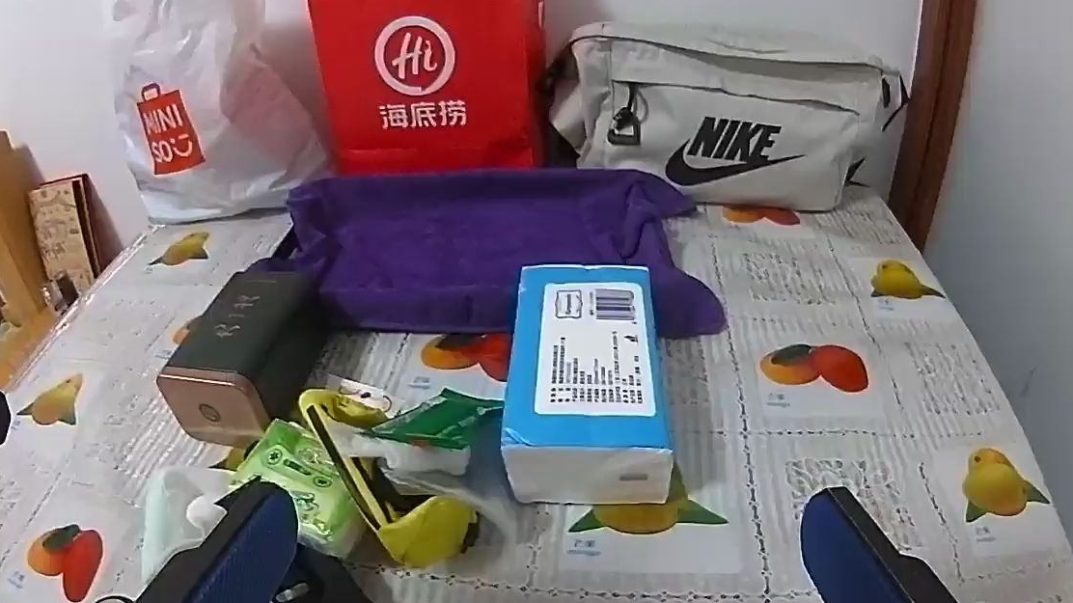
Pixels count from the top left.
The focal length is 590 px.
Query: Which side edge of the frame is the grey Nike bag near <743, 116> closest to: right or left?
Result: right
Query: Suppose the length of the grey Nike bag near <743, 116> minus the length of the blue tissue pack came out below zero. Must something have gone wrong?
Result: yes
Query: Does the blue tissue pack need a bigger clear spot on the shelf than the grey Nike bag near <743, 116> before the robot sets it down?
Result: no
